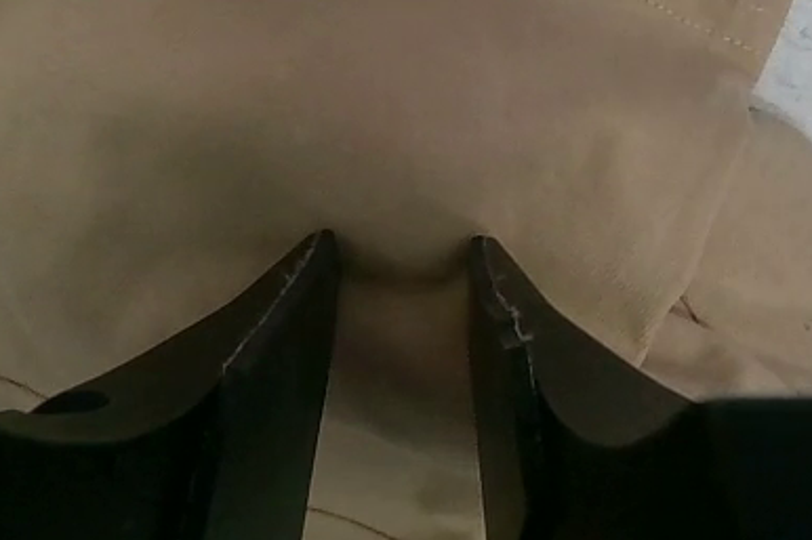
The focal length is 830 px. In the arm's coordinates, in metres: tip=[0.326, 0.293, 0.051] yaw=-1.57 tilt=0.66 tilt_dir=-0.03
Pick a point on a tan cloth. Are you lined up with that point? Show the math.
Tan cloth: pixel (291, 7)
Going straight down, the gripper lands at: (402, 234)
Error right in the picture ≈ -0.022 m
Error up in the picture ≈ 0.044 m
Picture right, in the arm's axes = (cos(yaw), sin(yaw)) = (cos(-1.57), sin(-1.57)) = (0.001, -1.000)
Picture up, in the arm's axes = (-sin(yaw), cos(yaw)) = (1.000, 0.001)
Move = error right × picture right + error up × picture up = -0.022 × (0.001, -1.000) + 0.044 × (1.000, 0.001) = (0.044, 0.022) m
Target = tip + move = (0.326, 0.293) + (0.044, 0.022) = (0.370, 0.315) m
Length of the move = √(0.044² + 0.022²) = 0.049 m
Lined up (within 0.02 m)? 0.049 ≥ 0.02, so no
